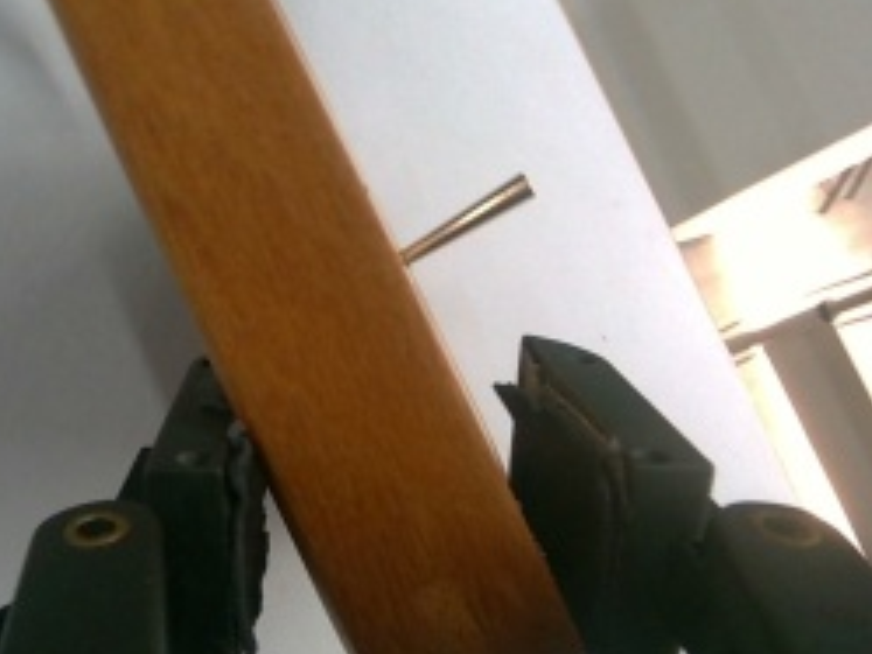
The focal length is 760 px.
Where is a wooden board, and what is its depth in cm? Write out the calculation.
Pixel: (351, 403)
Endpoints: (206, 345), (397, 258)
Size in the image = √((397 − 206)² + (345 − 258)²) = 210 px
Real size ≈ 2.3 cm
Distance = focal length × real size / size in the image = 760 × 2.3 / 210 = 8.3 cm
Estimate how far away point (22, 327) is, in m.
0.17
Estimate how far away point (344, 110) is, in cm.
27.7
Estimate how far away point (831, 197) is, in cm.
343.0
